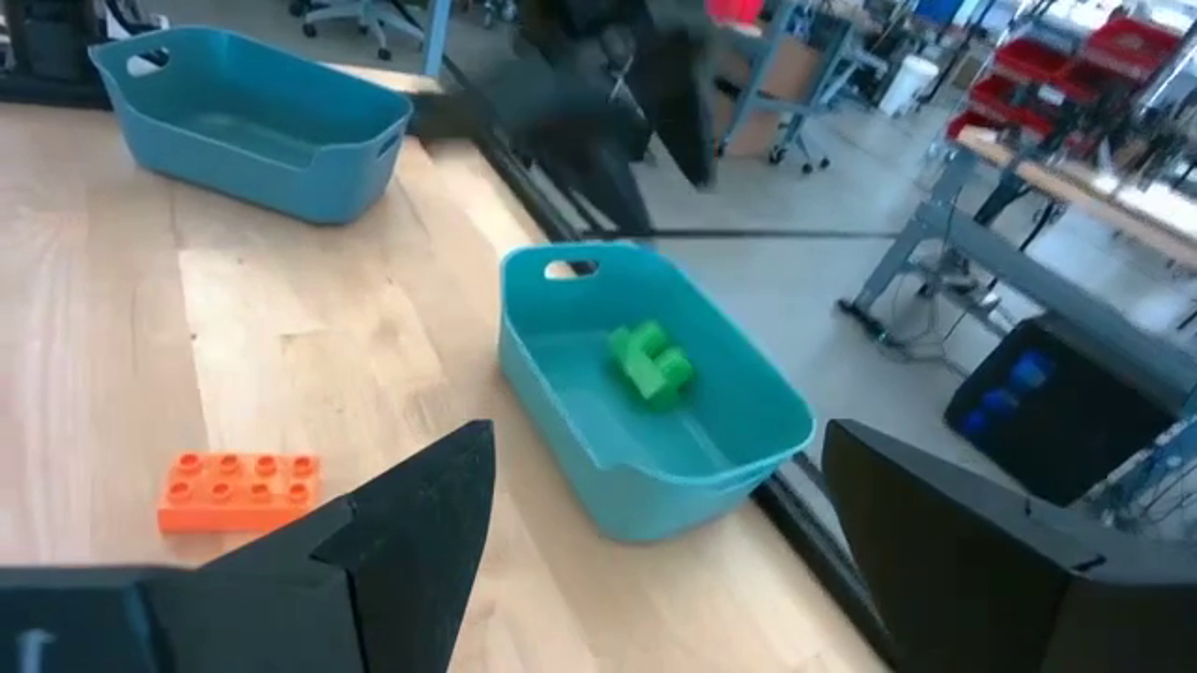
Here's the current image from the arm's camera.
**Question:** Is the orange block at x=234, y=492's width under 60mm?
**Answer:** yes

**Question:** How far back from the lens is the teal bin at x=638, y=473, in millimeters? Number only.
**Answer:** 290

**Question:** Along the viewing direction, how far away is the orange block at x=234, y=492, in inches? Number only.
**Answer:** 10.8

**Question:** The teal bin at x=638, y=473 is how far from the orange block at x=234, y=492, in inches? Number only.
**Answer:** 7.3

